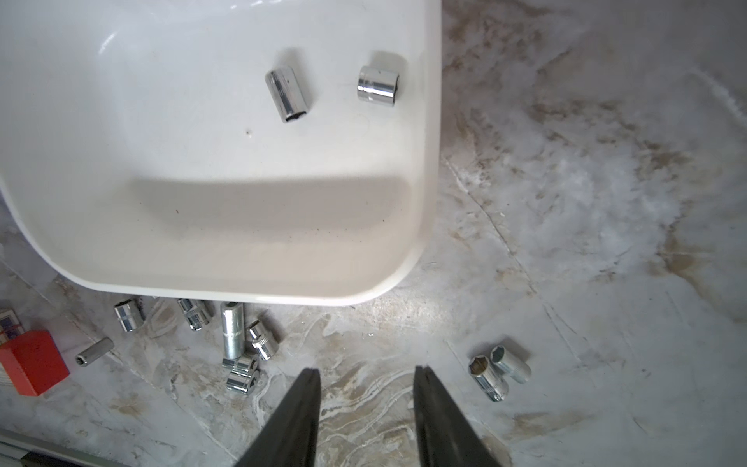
**Question:** Judging by the image, how wide do you think the small shiny socket at pixel (377,81) is? Round it.
**Answer:** Roughly 1 inch

**Question:** Please tell me the depth of the small shiny socket at pixel (377,81) as seen from the camera. Round it.
**Answer:** Roughly 6 inches

